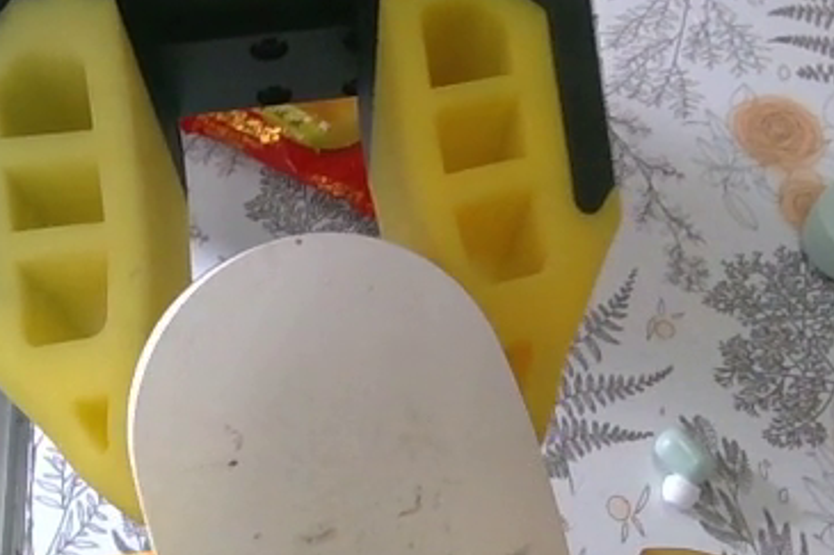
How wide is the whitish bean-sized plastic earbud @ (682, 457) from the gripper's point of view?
1.9 centimetres
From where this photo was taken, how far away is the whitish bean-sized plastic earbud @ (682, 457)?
30.4 centimetres
